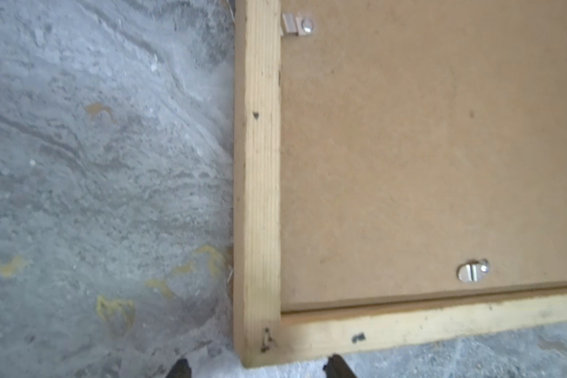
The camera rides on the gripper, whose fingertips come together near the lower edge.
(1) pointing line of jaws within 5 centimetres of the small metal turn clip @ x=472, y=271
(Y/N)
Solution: N
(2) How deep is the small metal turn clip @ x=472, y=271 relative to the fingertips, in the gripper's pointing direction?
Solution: Approximately 5.4 centimetres
